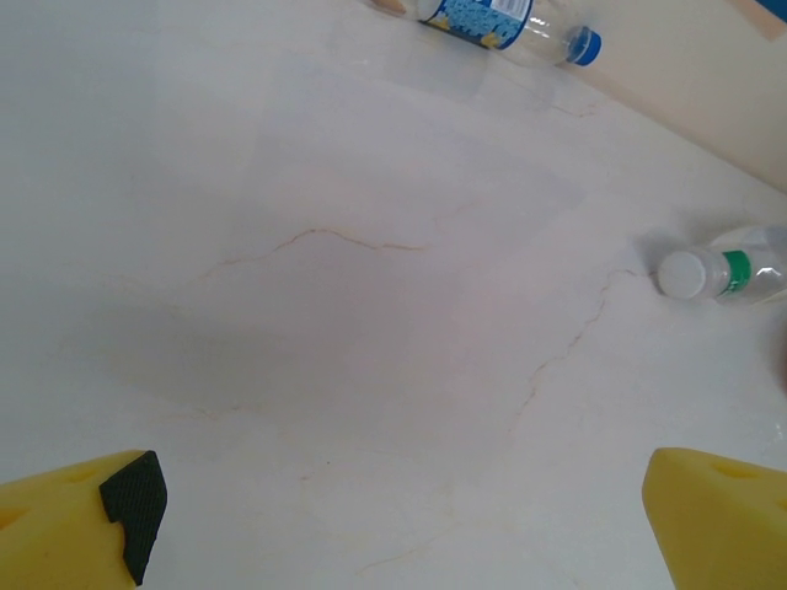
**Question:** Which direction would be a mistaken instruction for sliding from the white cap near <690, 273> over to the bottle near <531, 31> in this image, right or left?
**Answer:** right

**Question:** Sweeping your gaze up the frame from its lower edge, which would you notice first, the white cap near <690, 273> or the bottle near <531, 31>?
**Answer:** the white cap

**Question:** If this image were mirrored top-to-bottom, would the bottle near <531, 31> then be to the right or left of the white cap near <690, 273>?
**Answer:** left

